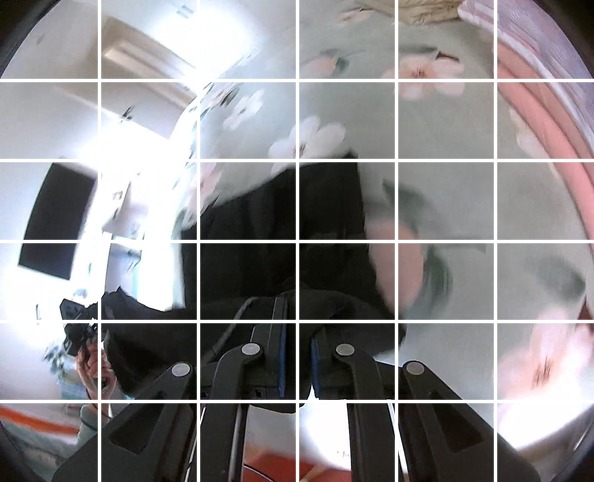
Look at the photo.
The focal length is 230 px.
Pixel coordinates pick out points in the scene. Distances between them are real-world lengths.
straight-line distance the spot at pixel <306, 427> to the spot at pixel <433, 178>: 0.46 meters
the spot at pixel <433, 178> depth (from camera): 0.30 meters
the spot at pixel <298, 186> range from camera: 0.36 meters
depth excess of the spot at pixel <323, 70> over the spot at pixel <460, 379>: 0.34 meters
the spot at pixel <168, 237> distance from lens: 0.74 meters
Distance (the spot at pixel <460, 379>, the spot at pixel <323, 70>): 0.80 meters
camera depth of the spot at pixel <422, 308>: 0.27 meters
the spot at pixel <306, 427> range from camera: 0.29 meters
